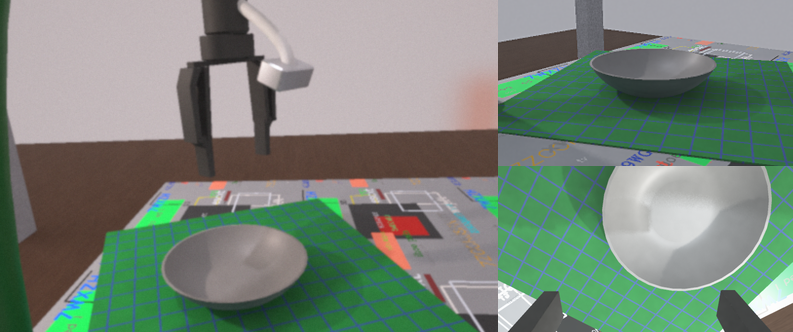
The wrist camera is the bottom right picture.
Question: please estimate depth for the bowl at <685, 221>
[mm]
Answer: Depth: 240 millimetres.

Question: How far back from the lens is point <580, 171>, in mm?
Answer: Somewhere near 221 millimetres.

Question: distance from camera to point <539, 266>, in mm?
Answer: Looks like 261 millimetres.

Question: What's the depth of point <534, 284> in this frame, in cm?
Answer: Looks like 27.1 centimetres.

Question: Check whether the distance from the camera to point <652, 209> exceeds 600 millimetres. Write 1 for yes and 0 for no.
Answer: 0

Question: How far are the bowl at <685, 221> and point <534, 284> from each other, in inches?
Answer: The distance is about 8.8 inches.

